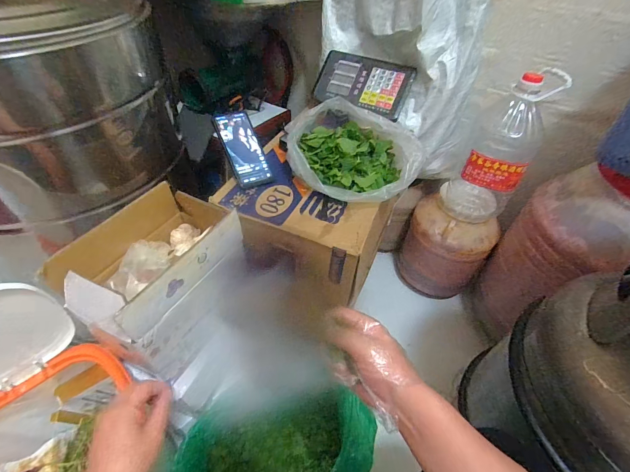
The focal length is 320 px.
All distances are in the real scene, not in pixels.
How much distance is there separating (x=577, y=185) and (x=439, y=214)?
1.019 feet

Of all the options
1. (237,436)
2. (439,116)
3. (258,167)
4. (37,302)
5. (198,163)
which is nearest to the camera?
(37,302)

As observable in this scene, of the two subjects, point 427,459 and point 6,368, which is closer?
point 427,459

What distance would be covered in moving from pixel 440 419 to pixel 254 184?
49.5cm

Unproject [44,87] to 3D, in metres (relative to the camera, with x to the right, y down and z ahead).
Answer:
(-0.412, -0.227, 0.490)

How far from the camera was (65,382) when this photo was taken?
609mm

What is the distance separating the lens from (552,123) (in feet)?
2.848

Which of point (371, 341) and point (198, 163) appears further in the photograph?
point (198, 163)

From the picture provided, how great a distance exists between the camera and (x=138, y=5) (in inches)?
21.18

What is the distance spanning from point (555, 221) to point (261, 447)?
83.8cm

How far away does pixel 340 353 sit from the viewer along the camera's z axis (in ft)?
1.256

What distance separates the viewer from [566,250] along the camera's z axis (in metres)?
0.684

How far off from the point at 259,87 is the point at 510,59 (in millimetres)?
703

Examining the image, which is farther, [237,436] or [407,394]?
[237,436]

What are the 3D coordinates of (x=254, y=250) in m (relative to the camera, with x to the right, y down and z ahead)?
(-0.118, 0.029, 0.632)

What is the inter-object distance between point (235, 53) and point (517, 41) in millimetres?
738

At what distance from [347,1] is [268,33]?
0.254m

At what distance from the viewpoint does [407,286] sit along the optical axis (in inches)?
45.73

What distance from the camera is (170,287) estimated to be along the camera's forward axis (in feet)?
1.584

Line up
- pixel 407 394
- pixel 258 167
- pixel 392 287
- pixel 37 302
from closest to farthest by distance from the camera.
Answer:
pixel 407 394, pixel 37 302, pixel 258 167, pixel 392 287

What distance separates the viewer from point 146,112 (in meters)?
0.608

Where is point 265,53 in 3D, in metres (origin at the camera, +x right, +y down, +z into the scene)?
(-0.145, -0.539, 0.947)

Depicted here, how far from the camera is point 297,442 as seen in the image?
721 millimetres
